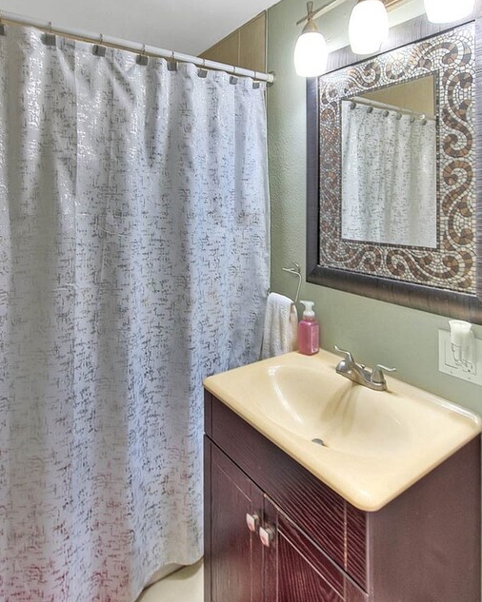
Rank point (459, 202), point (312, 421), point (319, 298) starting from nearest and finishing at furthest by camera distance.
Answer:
point (459, 202)
point (312, 421)
point (319, 298)

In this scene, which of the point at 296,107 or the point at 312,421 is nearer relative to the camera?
the point at 312,421

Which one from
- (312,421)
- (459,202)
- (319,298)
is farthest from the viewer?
(319,298)

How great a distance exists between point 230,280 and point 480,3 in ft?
3.71

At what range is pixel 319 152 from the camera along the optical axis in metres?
1.37

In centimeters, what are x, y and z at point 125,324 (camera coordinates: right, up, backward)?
(-39, -8, -130)

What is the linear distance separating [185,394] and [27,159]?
3.12ft

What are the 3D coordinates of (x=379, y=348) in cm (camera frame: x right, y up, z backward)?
(45, -15, -125)

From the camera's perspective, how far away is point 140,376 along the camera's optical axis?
1386 mm

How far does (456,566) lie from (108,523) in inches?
42.4

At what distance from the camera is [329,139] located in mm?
1330

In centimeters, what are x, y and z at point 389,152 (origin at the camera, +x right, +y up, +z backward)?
(46, 46, -116)

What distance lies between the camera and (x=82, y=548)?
135cm

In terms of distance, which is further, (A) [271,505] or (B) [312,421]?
(B) [312,421]

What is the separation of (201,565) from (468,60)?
2.01 m

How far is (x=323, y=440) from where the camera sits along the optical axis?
116 cm

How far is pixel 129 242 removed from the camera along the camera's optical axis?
1.27m

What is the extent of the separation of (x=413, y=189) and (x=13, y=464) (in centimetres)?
147

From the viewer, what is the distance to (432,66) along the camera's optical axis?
1.00 meters

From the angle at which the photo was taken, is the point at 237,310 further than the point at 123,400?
Yes

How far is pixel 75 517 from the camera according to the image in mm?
1312

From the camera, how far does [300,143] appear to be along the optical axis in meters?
1.45

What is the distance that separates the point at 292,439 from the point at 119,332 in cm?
69
